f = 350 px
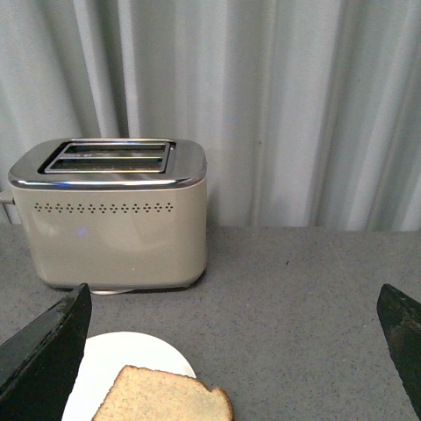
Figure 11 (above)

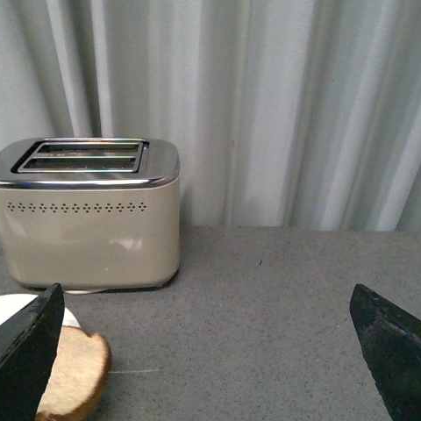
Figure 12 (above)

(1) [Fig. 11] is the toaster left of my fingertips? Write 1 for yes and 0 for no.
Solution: 1
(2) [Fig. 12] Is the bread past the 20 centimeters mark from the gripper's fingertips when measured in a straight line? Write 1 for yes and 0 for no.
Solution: 1
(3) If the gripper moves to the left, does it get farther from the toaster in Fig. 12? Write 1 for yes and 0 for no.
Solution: 0
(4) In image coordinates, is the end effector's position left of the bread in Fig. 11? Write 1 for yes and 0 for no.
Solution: 0
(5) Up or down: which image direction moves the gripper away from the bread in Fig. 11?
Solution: up
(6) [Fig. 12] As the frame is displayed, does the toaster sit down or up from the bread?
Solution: up
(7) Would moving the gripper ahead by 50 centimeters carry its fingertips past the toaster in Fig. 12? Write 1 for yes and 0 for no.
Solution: 1
